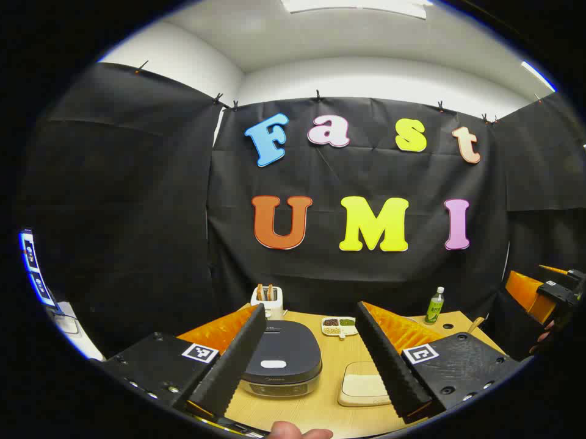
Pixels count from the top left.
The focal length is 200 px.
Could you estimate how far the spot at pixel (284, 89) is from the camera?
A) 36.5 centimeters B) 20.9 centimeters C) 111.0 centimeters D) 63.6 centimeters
C
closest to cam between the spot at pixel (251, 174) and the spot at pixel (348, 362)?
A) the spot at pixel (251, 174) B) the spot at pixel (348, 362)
B
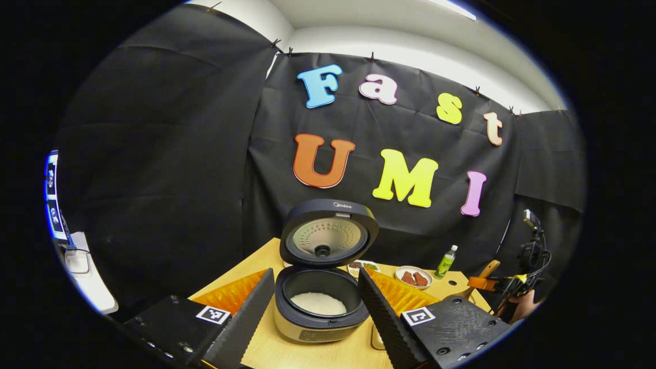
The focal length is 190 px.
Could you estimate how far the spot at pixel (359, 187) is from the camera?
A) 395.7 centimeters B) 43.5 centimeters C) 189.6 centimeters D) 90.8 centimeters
D
